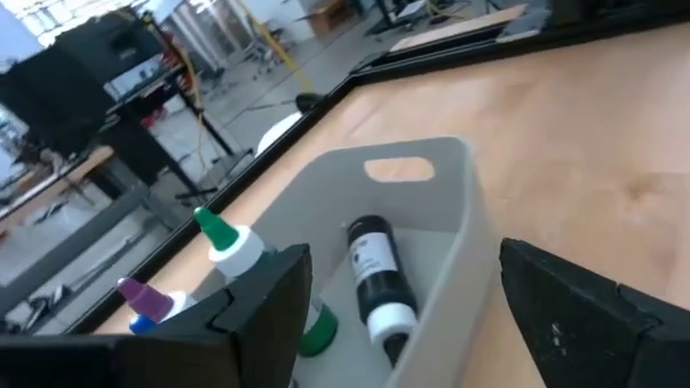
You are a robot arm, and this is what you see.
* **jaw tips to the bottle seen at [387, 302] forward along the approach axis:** 8 cm
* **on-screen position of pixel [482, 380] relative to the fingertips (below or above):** below
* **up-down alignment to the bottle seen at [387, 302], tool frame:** down 8 cm
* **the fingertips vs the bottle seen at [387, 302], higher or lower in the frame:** higher
